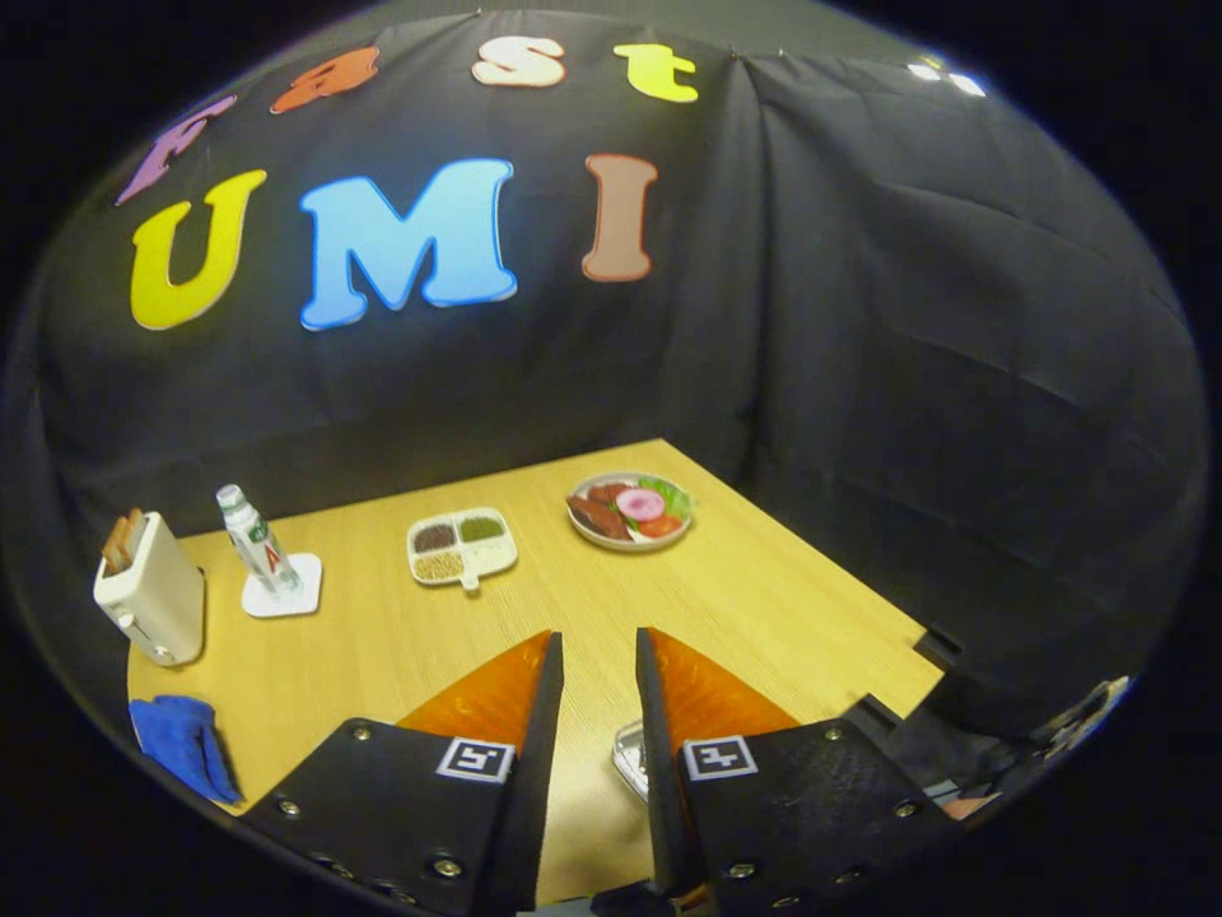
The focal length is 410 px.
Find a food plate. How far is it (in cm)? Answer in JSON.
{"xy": [628, 507], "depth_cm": 67.3}
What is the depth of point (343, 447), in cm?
58.2
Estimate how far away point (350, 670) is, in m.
0.33
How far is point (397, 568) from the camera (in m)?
0.51
